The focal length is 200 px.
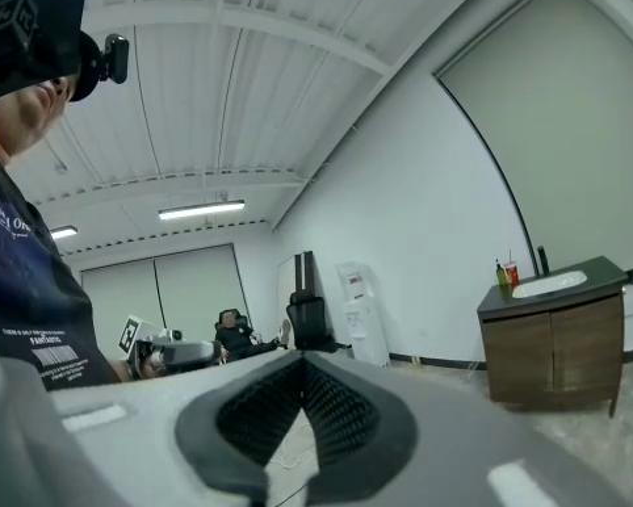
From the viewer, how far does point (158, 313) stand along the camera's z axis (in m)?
3.125

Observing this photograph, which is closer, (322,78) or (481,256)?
(481,256)

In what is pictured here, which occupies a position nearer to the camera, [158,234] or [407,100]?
[407,100]

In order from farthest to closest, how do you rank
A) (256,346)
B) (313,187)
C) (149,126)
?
(313,187) > (256,346) > (149,126)

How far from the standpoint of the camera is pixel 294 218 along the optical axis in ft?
11.941

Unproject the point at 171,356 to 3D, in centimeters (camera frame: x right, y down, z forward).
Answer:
(-19.0, 13.7, 20.5)

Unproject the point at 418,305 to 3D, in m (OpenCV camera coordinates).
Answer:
(0.984, 0.498, 1.775)

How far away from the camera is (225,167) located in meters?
2.234

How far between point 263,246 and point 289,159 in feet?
7.542

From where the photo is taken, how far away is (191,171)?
6.722ft

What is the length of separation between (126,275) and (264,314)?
9.844 ft

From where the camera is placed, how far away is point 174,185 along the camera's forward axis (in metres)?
1.997

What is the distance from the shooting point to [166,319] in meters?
3.150

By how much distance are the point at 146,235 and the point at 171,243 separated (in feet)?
1.721

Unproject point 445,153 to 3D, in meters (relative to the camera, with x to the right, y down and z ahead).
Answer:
(1.027, -0.788, 1.321)

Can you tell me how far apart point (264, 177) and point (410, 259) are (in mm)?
2111

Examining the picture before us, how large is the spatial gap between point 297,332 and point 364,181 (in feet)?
6.330

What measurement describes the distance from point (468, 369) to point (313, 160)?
2.894 m

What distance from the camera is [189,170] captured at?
2011 mm

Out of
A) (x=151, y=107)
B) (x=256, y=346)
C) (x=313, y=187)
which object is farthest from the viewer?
(x=313, y=187)

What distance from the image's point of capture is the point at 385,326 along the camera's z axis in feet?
7.068

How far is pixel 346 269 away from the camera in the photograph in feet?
7.345
